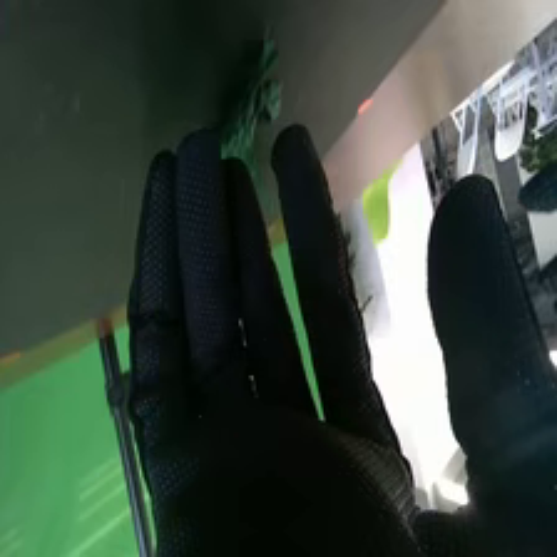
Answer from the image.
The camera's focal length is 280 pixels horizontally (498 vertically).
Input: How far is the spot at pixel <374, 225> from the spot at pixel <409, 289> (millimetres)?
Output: 651 mm
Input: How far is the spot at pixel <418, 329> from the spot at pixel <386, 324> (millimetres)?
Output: 510 mm
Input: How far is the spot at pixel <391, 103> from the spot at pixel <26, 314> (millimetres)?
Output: 334 mm
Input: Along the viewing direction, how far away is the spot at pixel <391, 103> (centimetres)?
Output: 26 cm
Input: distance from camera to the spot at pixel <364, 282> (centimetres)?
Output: 324 cm
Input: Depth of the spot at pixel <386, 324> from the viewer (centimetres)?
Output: 310 cm
